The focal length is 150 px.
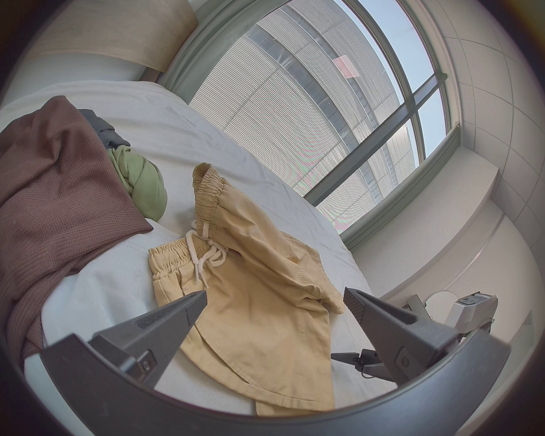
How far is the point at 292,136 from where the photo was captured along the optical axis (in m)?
1.108

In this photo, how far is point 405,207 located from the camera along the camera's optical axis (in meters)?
1.609

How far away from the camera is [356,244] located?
1821 millimetres

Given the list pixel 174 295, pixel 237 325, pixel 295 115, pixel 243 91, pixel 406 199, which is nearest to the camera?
pixel 174 295

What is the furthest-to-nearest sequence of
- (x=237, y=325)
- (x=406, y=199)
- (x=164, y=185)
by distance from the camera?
(x=406, y=199) → (x=164, y=185) → (x=237, y=325)

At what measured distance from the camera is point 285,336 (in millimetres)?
192

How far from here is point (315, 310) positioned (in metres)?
0.241

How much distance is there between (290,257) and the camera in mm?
330

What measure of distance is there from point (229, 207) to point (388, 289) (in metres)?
2.077

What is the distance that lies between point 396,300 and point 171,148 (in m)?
2.954

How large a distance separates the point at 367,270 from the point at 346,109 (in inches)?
72.87

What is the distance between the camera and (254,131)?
102.4 cm

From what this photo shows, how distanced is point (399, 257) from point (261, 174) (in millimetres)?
1918

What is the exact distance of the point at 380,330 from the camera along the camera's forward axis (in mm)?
49

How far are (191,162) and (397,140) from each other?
6.414 ft

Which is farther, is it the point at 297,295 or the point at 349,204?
the point at 349,204

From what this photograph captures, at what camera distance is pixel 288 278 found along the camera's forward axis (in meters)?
0.214

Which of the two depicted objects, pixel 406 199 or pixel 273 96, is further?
pixel 406 199

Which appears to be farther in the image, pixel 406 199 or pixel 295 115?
pixel 406 199

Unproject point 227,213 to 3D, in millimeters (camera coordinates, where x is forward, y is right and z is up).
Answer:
(182, -57, 7)

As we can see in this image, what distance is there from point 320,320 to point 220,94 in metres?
1.277

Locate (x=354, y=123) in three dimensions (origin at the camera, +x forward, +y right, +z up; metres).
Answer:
(1.110, 0.765, 0.891)

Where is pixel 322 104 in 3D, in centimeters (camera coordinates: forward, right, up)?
(97.4, 40.7, 93.3)
